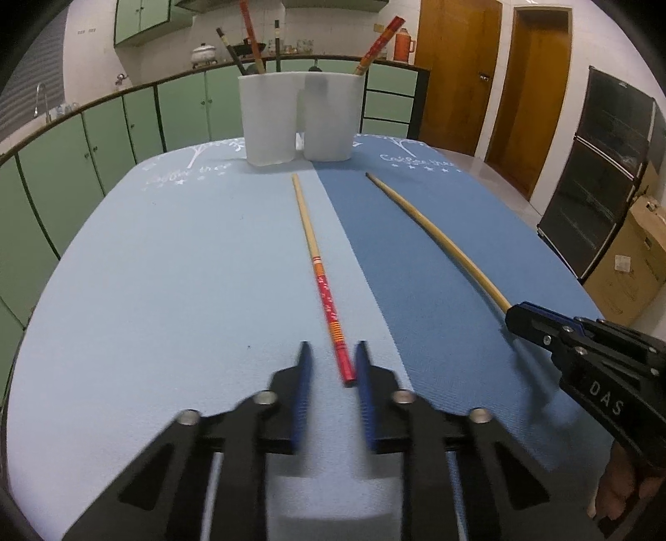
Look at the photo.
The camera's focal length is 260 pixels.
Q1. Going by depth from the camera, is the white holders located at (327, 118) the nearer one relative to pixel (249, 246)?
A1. No.

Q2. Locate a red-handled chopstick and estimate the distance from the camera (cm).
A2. (321, 275), 16.1 cm

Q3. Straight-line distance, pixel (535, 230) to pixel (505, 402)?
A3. Around 178.8 cm.

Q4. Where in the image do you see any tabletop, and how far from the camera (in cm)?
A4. (167, 291), 14.8 cm

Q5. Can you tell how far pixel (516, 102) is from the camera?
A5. Around 158.1 cm.

